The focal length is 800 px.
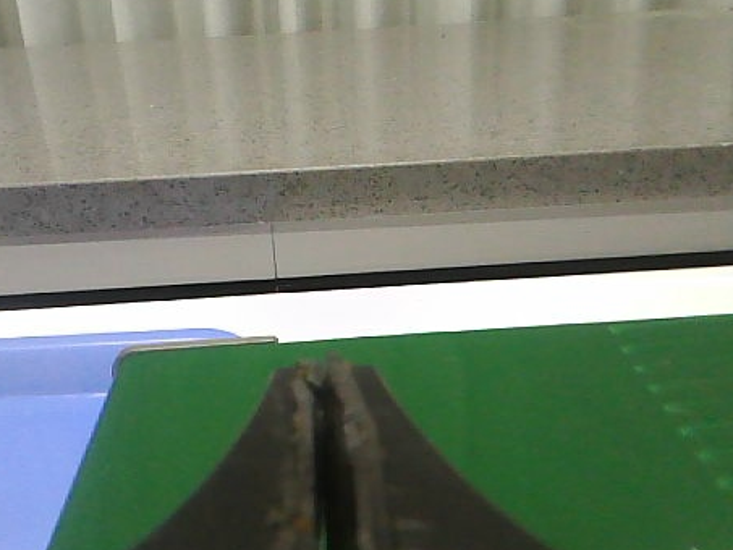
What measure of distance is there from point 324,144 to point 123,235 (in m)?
0.156

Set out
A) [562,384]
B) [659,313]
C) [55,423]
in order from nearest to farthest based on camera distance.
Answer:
1. [562,384]
2. [55,423]
3. [659,313]

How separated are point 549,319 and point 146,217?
276 millimetres

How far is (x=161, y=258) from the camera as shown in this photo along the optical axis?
0.553 m

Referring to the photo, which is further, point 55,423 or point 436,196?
point 436,196

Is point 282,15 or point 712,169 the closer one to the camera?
point 712,169

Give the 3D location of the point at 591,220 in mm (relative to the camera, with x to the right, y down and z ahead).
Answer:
(156, -38, 567)

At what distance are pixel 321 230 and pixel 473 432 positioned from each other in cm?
26.5

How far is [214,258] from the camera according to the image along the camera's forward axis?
557mm

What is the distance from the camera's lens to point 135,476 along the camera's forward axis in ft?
0.973

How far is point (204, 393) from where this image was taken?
1.119 feet

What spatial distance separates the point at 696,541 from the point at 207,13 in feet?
2.861

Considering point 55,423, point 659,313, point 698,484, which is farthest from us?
point 659,313

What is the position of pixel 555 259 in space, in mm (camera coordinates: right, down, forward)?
(135, -11, 583)

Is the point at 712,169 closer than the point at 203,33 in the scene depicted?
Yes

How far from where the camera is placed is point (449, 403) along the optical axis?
332 millimetres

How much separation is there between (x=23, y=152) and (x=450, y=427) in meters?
0.413

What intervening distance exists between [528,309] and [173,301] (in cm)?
24.2

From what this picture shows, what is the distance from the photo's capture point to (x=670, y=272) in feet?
1.887

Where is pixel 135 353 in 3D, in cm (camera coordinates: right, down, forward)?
(-10.8, 3.7, 36.9)

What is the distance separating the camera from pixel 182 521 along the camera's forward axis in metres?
0.071

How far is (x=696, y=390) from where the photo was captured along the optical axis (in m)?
0.338

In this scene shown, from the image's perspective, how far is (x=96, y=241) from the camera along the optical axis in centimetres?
54.2
